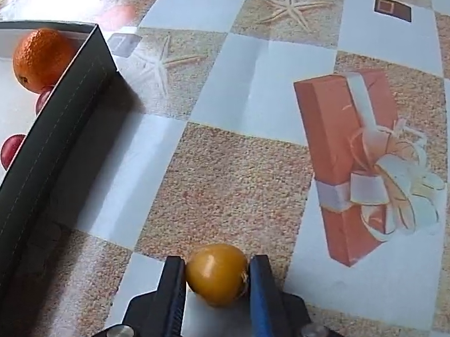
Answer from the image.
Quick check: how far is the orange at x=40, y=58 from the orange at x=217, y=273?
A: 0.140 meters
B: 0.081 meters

A

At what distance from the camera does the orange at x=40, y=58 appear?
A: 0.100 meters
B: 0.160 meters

B

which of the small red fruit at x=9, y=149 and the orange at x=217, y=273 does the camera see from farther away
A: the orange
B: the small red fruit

B

